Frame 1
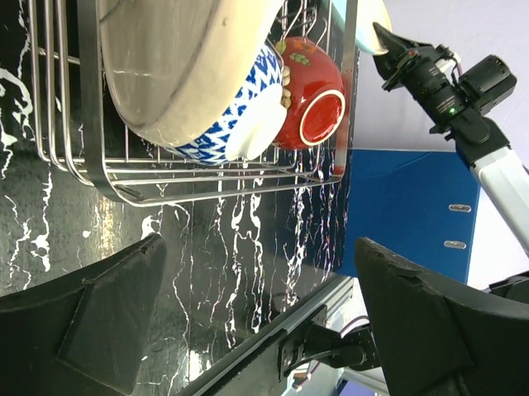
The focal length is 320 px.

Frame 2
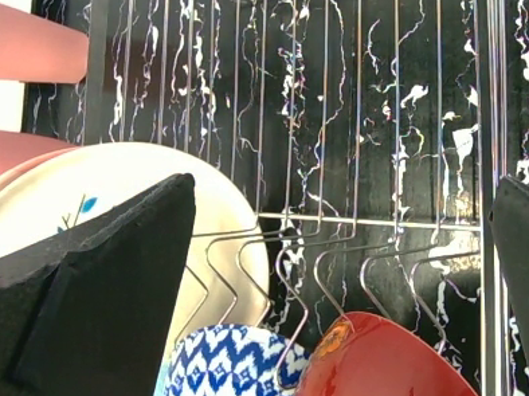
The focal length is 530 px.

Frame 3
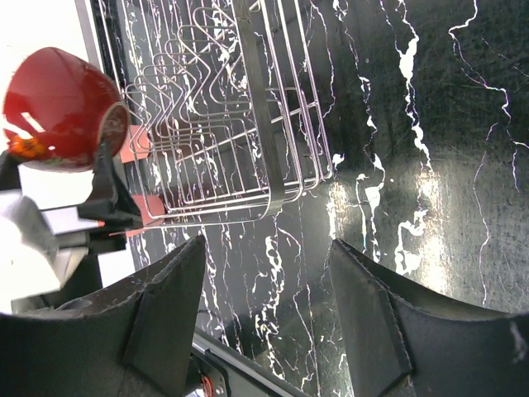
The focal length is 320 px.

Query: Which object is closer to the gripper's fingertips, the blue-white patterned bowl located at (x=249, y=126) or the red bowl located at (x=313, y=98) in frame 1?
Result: the blue-white patterned bowl
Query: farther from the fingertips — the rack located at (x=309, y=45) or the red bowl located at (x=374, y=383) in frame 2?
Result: the rack
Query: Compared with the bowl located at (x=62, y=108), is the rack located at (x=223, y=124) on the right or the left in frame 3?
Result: right
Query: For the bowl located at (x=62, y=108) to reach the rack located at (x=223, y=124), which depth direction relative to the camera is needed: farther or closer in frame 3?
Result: farther
